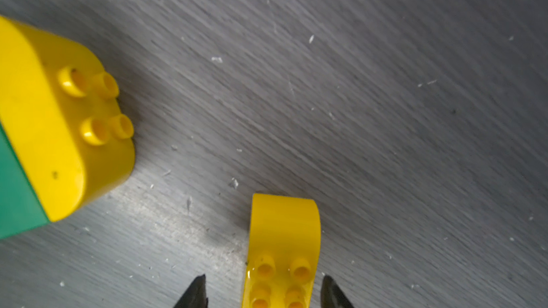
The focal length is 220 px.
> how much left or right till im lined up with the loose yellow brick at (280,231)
right 0.2 inches
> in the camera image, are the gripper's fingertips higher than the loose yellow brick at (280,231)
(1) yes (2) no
(2) no
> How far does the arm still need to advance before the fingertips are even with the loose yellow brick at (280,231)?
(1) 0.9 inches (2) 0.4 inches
(2) 0.4 inches
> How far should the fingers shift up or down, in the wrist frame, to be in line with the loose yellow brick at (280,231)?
up 0.7 inches
